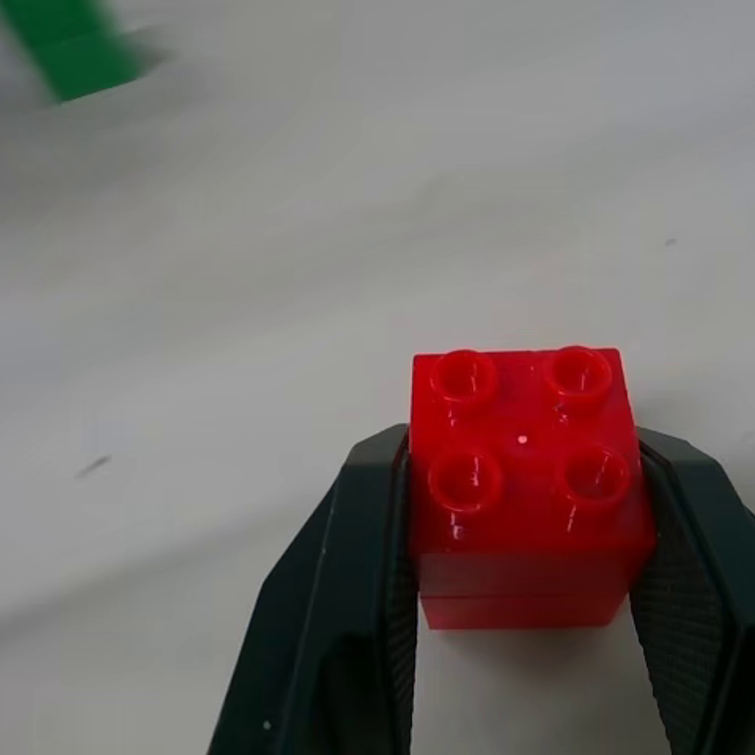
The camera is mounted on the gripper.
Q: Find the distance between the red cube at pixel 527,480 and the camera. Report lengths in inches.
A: 3.0 inches.
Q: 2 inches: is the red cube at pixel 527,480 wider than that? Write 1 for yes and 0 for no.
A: 0
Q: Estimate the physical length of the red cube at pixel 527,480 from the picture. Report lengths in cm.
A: 4.1 centimetres.
